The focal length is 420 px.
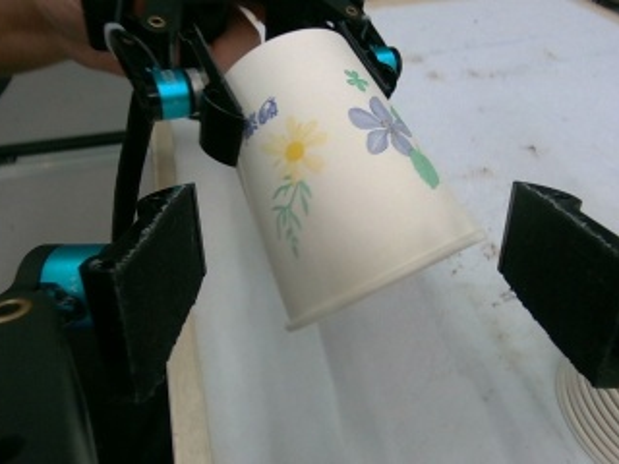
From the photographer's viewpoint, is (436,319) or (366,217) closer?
(366,217)

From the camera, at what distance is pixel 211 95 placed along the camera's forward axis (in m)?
0.125

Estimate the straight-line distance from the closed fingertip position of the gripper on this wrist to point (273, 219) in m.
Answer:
0.025

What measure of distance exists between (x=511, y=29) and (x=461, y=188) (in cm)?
29.4

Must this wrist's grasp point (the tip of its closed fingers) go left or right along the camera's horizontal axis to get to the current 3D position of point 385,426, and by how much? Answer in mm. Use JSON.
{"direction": "right", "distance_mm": 21}

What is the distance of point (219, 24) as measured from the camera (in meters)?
0.178

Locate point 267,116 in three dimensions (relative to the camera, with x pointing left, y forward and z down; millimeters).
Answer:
(12, 122, -33)

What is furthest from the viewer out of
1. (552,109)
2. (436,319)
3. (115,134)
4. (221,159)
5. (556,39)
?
(115,134)

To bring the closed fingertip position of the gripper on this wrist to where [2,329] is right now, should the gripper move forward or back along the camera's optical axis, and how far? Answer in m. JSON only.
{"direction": "back", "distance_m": 0.052}

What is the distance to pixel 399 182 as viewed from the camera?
11.0 cm

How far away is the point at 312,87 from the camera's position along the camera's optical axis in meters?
0.119

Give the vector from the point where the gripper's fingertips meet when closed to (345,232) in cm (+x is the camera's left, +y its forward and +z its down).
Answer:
(0.2, -0.4, -0.6)

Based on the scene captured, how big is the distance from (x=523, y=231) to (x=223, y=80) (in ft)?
0.306

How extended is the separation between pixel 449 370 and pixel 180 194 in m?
0.155

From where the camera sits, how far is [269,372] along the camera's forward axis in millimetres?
198

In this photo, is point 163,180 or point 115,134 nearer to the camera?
point 163,180

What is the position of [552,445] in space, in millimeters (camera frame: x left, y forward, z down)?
(-101, 172, 89)

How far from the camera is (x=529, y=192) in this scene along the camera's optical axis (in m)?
0.093

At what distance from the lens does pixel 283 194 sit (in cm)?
11.8

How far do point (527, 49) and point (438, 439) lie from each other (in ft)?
1.357

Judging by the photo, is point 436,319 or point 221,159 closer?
point 221,159

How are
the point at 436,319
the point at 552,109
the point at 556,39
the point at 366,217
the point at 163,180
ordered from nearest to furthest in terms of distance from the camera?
the point at 366,217
the point at 436,319
the point at 163,180
the point at 552,109
the point at 556,39

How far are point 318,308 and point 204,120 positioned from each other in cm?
6.6

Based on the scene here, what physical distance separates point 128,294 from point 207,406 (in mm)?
136

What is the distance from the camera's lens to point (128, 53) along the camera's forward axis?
132 millimetres

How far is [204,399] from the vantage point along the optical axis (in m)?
0.190

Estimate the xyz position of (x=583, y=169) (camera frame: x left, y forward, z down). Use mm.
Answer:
(-195, 294, -45)
